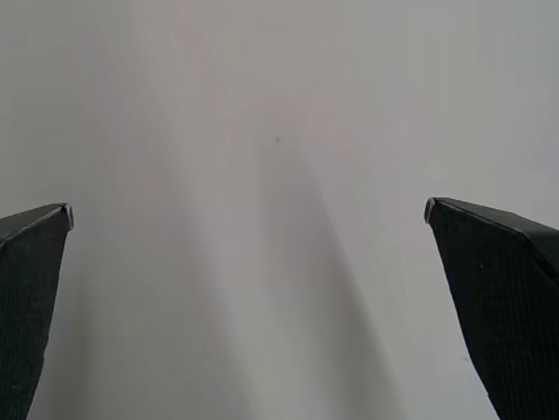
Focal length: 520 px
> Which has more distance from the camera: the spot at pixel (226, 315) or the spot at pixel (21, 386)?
the spot at pixel (226, 315)
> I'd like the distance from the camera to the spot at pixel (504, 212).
9.1 cm
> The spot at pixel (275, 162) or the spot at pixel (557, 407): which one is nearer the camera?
the spot at pixel (557, 407)
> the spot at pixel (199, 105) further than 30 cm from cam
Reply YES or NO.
NO
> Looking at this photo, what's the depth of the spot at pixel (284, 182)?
16.6 cm
